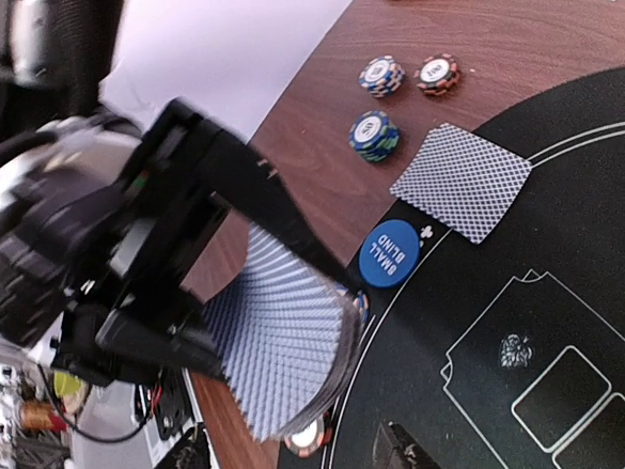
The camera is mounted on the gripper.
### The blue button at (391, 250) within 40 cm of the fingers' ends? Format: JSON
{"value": true}

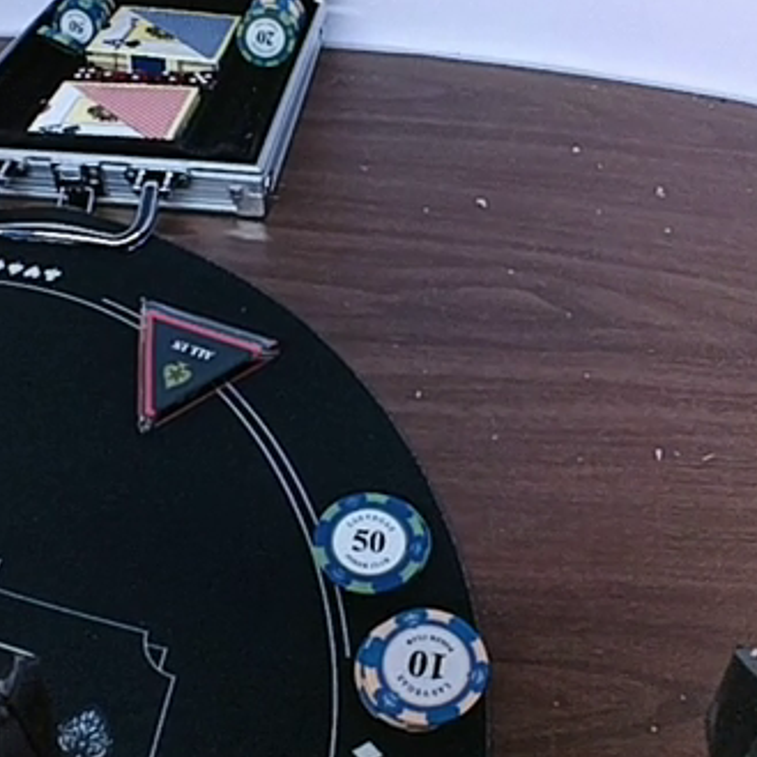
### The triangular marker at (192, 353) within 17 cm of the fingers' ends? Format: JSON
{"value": false}

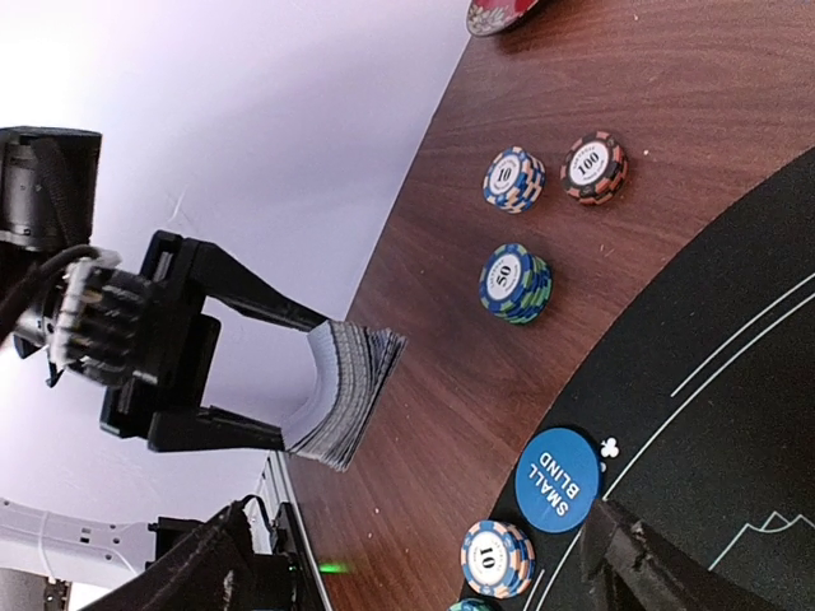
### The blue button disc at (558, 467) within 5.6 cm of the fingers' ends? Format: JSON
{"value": false}

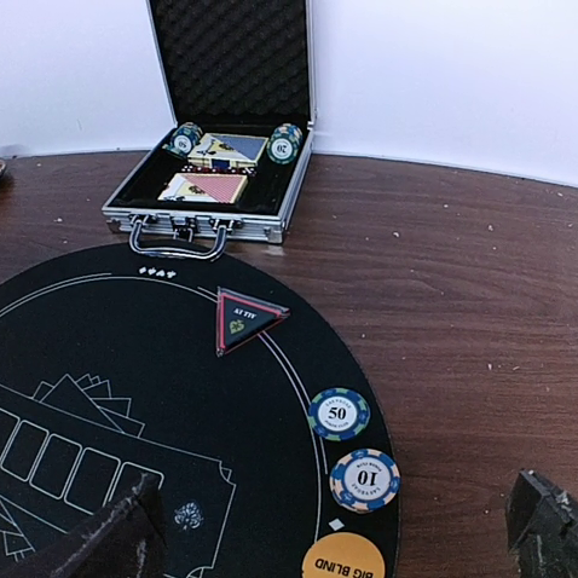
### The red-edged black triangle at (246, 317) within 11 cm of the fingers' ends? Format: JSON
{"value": false}

